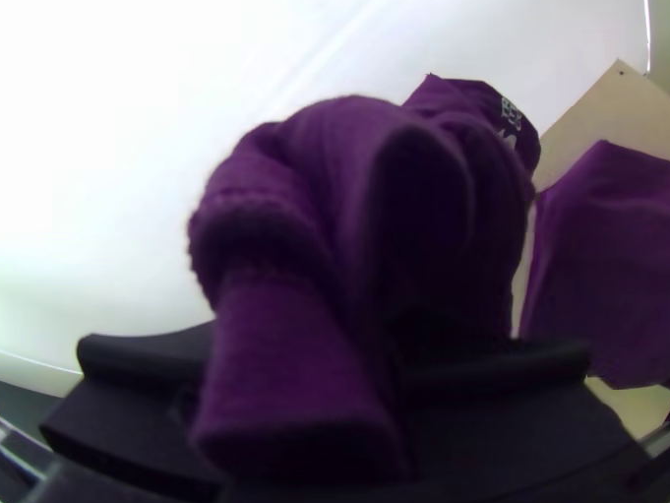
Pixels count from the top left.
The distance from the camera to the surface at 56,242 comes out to 43.9 centimetres.
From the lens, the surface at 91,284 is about 54.7 centimetres away.
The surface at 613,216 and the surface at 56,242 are 74.5 centimetres apart.
